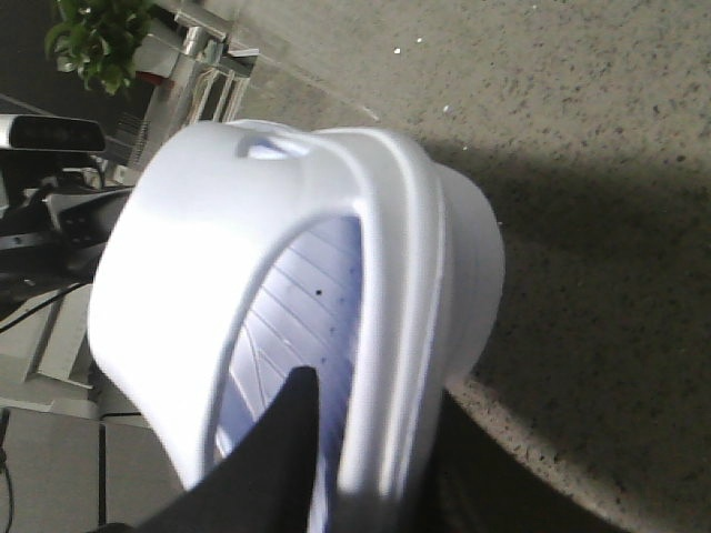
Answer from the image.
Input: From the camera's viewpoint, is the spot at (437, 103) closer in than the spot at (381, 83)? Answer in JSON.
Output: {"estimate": true}
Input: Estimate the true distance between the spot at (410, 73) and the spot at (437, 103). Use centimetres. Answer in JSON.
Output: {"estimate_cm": 5.4}
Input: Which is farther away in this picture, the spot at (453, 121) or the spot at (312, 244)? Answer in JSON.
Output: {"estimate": "spot at (453, 121)"}
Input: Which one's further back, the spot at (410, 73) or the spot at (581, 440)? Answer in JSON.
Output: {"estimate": "spot at (410, 73)"}
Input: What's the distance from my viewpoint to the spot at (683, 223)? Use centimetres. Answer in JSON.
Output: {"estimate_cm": 18.1}
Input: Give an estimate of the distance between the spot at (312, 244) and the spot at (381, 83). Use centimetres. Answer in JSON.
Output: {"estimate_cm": 26.9}
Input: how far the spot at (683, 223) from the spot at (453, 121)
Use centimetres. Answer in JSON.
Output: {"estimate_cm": 15.6}
